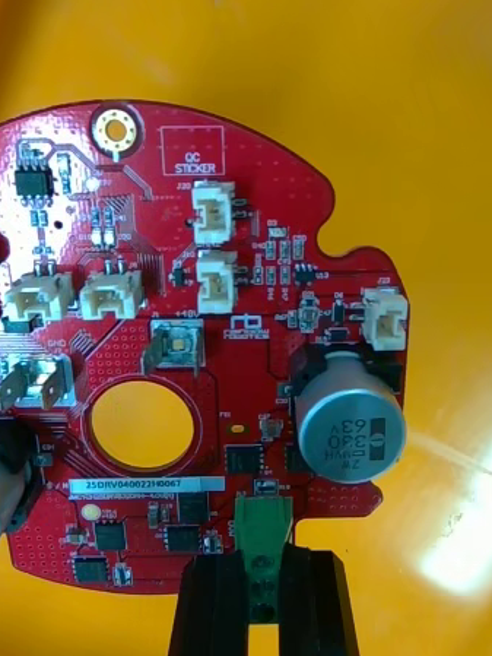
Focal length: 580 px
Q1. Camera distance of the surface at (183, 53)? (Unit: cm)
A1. 15.1 cm

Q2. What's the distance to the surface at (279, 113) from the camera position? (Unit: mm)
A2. 155 mm

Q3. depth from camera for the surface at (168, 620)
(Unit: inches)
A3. 8.5 in

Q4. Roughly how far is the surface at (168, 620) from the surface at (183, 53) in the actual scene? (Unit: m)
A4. 0.192 m

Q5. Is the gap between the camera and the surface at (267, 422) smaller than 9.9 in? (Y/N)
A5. Y

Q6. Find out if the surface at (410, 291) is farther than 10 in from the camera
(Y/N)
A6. N

